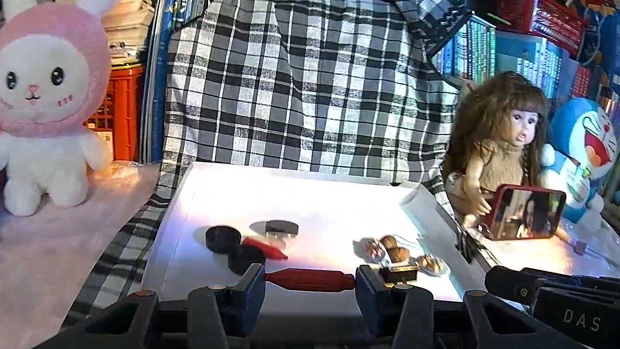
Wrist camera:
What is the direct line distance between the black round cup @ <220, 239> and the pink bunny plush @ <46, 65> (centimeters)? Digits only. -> 25.1
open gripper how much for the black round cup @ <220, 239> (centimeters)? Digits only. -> 3.3
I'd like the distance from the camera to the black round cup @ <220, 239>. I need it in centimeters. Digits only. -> 29.8
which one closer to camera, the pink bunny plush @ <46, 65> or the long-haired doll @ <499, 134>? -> pink bunny plush
